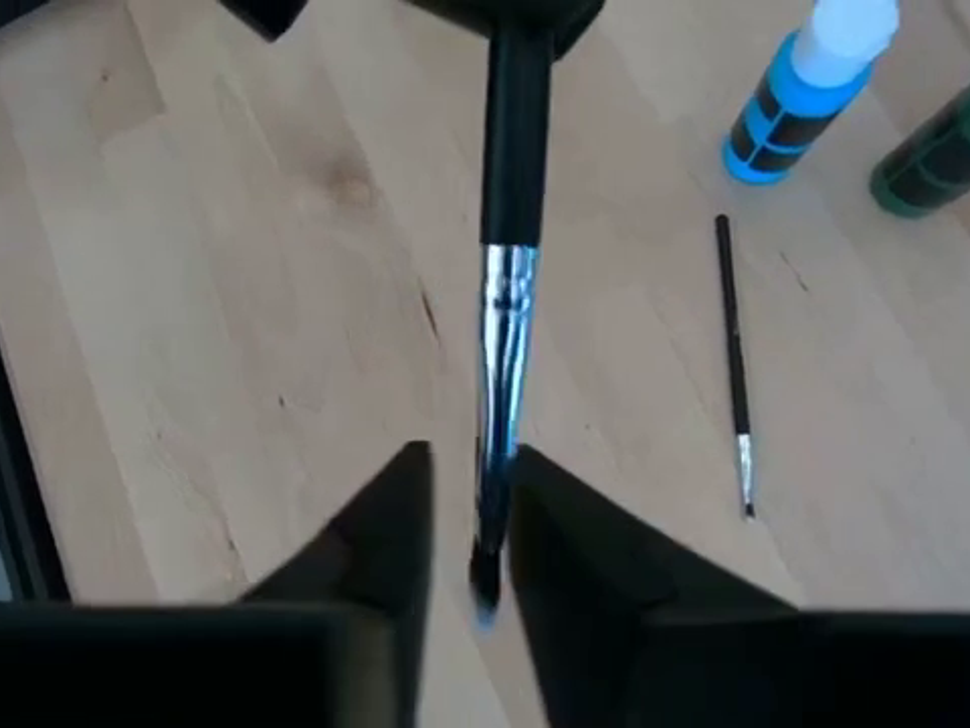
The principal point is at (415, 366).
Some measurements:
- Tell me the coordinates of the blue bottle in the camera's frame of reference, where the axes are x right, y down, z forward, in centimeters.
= 14.7, -10.4, 23.3
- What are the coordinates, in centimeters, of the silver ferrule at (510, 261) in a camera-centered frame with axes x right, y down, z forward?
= 1.3, -1.3, 8.4
